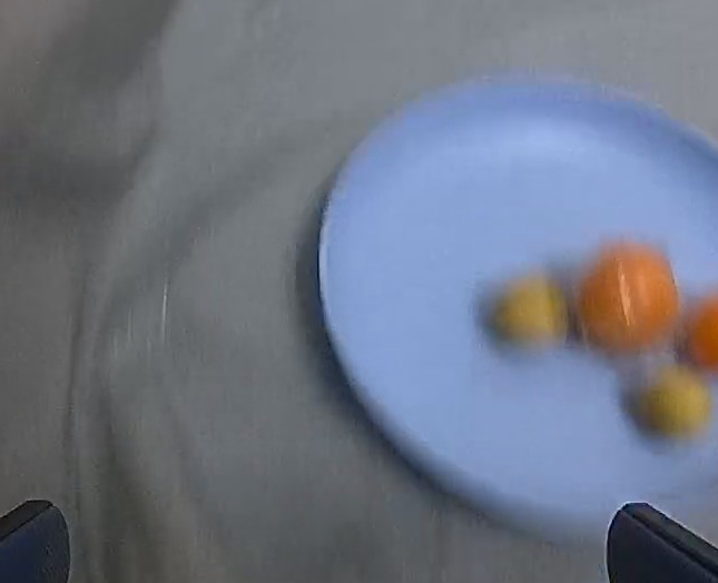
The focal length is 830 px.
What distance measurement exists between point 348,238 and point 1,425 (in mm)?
147

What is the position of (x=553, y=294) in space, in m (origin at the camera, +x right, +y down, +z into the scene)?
(0.070, 0.001, 0.293)

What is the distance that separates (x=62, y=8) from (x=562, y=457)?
0.223 m

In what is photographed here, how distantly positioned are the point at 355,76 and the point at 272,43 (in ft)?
0.158

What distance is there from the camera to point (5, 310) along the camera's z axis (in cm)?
23.0

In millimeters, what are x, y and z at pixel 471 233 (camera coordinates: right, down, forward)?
(45, -23, 327)

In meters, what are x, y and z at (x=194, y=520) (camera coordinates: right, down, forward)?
(-0.049, 0.068, 0.238)

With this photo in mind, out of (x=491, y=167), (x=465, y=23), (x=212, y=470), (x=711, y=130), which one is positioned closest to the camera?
(x=212, y=470)

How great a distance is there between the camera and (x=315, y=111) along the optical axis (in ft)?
1.211

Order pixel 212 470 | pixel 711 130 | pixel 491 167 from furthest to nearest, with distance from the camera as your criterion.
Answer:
pixel 711 130, pixel 491 167, pixel 212 470

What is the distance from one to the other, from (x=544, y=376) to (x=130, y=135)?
0.187 meters

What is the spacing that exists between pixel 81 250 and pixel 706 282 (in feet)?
0.800

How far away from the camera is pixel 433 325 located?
0.303 meters

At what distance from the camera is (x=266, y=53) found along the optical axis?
1.293 ft

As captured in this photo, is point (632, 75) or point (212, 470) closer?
point (212, 470)

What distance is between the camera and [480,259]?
0.321m

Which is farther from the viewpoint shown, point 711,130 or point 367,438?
point 711,130

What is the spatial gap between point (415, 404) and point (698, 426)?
10.4 centimetres

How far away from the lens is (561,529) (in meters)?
0.267

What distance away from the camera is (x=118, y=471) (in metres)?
0.254

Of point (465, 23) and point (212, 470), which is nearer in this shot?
point (212, 470)

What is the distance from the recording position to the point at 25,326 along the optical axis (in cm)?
23.8

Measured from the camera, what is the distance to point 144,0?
0.309 m
